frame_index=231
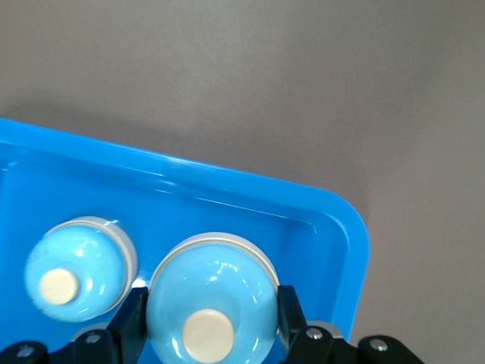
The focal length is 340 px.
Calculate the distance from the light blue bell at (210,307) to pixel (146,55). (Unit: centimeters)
Around 17.2 cm
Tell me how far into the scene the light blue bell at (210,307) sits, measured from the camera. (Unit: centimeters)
Around 12.7 cm
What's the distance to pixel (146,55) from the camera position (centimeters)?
Around 22.4 cm
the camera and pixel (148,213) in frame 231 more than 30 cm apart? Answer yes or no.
No
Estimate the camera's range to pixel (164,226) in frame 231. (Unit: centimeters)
Around 22.7 cm
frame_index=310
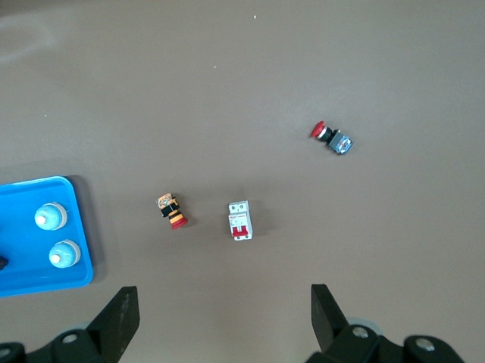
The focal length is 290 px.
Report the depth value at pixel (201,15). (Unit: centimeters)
Around 60.2 cm
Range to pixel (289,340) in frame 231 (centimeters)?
Around 12.1 cm
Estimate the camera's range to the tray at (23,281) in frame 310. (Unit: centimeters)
Around 71.3 cm
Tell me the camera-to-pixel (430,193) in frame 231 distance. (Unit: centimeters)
Around 23.8 cm
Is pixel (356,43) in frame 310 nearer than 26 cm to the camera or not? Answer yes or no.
No
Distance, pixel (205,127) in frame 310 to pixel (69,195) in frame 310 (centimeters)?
Around 34.2 cm
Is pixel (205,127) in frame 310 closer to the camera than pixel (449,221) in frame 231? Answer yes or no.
No
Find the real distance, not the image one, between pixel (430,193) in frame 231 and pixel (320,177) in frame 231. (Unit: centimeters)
Around 7.9 cm
